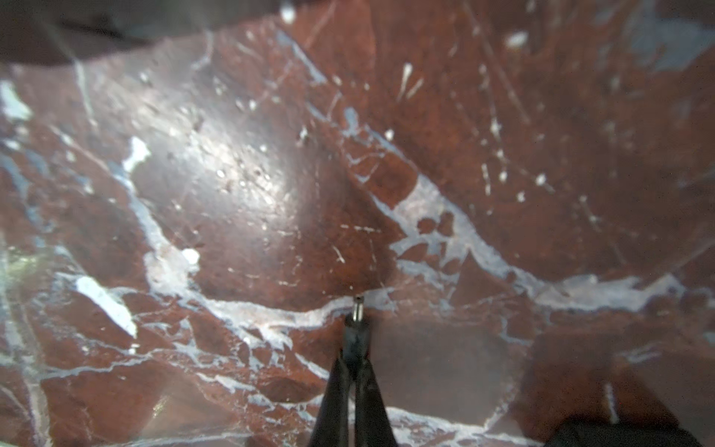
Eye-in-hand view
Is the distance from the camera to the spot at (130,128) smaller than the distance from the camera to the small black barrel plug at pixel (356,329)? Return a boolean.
True
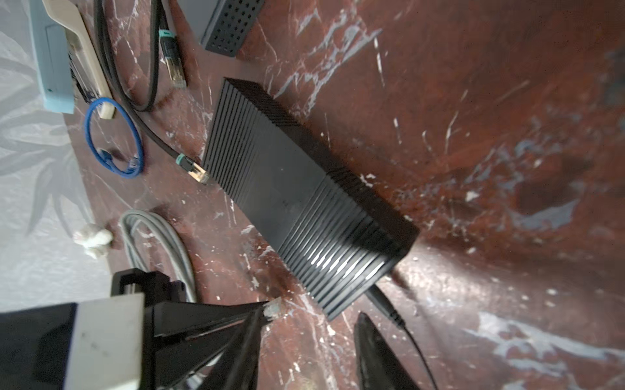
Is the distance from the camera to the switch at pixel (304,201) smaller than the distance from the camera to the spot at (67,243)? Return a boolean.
True
